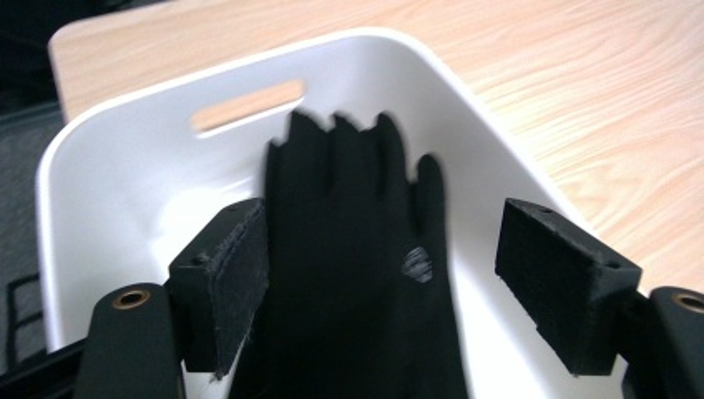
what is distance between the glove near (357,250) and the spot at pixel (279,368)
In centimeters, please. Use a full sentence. The spot at pixel (279,368) lies at a distance from the glove near (357,250) of about 7.7 cm.
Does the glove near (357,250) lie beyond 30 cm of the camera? no
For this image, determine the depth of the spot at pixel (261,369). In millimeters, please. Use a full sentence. The spot at pixel (261,369) appears at a camera distance of 194 mm.
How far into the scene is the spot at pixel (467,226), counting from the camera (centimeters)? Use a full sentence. The spot at pixel (467,226) is at a depth of 23.6 cm.
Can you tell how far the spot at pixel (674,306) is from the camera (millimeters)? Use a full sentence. The spot at pixel (674,306) has a depth from the camera of 62 mm.
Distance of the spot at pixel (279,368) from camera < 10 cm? no
